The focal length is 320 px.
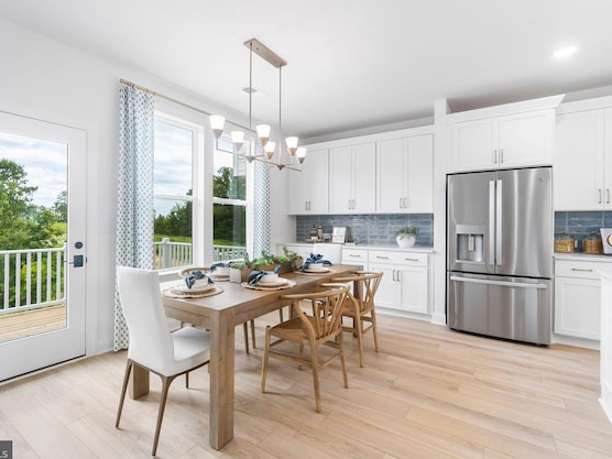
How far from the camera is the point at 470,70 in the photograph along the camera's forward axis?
11.0 feet

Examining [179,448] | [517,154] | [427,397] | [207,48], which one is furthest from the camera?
[517,154]

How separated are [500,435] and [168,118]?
13.4 feet

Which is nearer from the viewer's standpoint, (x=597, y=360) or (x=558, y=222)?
(x=597, y=360)

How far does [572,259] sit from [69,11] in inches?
199

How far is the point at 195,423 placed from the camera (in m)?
1.97

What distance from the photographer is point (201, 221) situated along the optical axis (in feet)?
13.1

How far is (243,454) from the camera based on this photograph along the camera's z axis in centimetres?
172

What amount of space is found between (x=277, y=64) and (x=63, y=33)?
1.82m

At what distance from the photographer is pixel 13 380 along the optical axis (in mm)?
2354

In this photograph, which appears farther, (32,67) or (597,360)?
(597,360)

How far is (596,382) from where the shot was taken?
2.69 m

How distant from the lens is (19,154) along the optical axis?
2.41m

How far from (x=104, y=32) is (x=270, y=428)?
3241 millimetres

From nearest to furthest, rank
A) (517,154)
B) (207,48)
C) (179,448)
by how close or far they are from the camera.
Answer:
(179,448), (207,48), (517,154)

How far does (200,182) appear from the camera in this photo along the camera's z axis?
13.0 feet

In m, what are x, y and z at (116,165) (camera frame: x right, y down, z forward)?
(-1.89, -0.63, 3.05)

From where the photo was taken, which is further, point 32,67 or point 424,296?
point 424,296

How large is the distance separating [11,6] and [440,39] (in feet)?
10.8

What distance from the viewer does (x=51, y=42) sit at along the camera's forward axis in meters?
2.57

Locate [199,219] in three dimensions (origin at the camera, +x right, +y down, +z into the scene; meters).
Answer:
(-1.37, -0.13, 3.99)

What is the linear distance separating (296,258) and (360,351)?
1.03m

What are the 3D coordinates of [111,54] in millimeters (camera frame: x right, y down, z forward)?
(-1814, -1629, 2858)
